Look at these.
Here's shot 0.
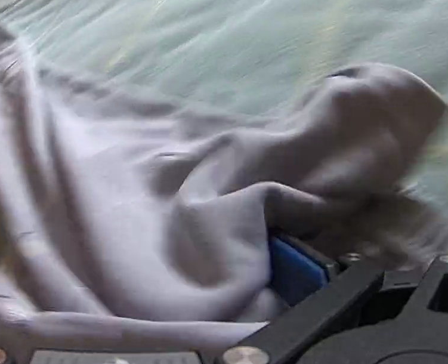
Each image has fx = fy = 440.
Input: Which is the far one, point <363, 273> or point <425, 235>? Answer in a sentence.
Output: Point <425, 235> is further.
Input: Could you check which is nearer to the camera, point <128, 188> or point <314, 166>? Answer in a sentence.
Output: It's point <314, 166>.
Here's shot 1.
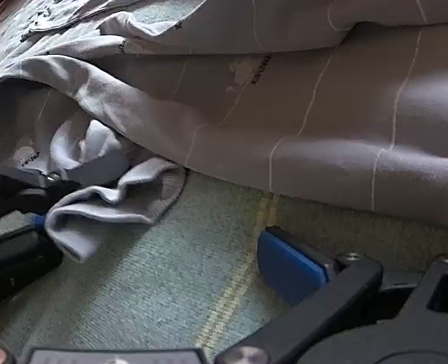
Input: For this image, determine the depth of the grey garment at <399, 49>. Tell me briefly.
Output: Looks like 0.152 m.
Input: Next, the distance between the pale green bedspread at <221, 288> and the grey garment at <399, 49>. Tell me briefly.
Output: Roughly 0.108 m.
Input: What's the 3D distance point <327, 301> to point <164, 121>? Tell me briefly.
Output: Roughly 0.152 m in a straight line.
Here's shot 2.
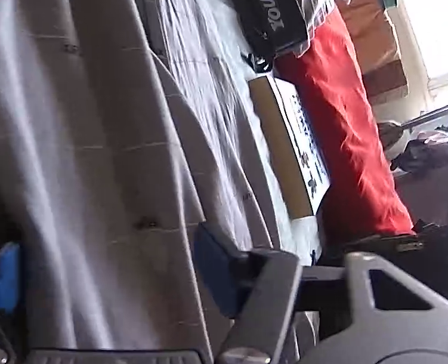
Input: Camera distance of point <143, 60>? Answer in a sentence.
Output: The camera is 0.198 m from point <143, 60>.
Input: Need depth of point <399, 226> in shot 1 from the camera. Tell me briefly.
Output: Looks like 0.127 m.
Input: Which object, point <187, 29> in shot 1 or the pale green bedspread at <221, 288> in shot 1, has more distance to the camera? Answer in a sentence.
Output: I think point <187, 29> in shot 1.
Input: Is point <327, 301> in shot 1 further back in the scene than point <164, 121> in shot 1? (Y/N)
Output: N.
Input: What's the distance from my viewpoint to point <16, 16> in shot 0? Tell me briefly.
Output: Roughly 0.477 m from the viewpoint.
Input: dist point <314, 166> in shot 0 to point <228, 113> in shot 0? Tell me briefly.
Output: Looks like 0.102 m.
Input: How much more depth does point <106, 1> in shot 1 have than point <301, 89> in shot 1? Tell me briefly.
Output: Around 0.251 m, I think.
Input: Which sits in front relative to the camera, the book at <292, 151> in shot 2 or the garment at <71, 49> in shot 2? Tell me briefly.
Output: The garment.
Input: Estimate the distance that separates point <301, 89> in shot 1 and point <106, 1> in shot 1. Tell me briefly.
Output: Roughly 0.332 m.
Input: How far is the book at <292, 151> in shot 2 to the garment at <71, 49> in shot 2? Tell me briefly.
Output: Looks like 0.400 m.
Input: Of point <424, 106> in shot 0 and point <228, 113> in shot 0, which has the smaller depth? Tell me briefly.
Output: Going with point <424, 106> in shot 0.
